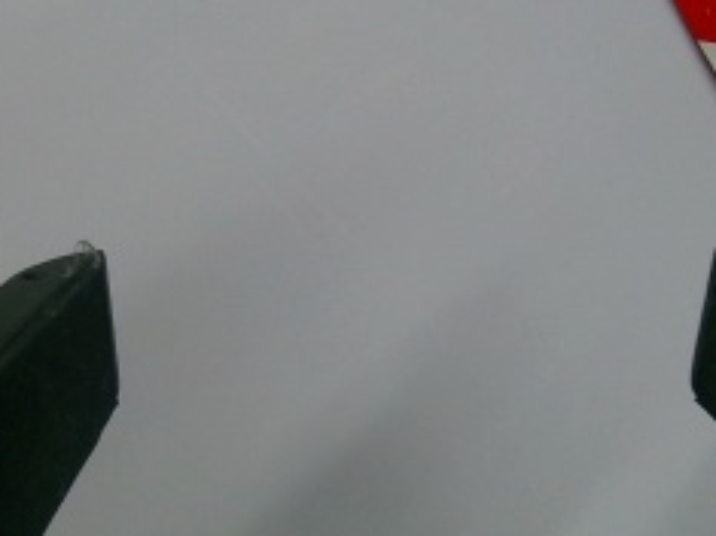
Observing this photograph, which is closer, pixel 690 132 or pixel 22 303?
pixel 22 303

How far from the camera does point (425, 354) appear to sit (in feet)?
0.562

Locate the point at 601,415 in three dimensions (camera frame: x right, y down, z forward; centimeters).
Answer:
(5.7, 3.5, 16.0)

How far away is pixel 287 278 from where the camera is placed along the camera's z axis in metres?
0.188

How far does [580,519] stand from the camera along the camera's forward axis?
147mm

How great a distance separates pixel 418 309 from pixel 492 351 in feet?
0.073

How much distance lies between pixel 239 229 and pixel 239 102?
0.194 feet

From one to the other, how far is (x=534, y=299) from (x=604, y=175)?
0.052 m

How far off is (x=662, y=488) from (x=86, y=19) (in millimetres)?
265

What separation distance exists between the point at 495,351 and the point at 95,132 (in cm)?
15.5

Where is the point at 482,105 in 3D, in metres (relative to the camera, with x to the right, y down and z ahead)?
(0.042, -0.056, 0.225)

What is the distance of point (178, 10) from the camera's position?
0.882 feet

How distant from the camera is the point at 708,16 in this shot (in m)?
0.243

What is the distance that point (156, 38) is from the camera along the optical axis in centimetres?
25.8

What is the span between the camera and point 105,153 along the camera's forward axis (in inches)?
8.71

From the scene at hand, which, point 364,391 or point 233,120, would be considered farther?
point 233,120

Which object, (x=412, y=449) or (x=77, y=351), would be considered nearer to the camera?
(x=77, y=351)

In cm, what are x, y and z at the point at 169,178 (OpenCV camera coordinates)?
(-6.2, -2.9, 21.3)

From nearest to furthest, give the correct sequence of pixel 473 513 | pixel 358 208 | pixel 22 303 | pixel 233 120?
pixel 22 303
pixel 473 513
pixel 358 208
pixel 233 120

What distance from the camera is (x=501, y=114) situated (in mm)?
222

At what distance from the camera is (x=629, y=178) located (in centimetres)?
20.2

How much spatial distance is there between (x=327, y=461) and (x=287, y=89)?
0.136 m

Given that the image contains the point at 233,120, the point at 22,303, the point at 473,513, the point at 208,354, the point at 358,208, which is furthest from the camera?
the point at 233,120
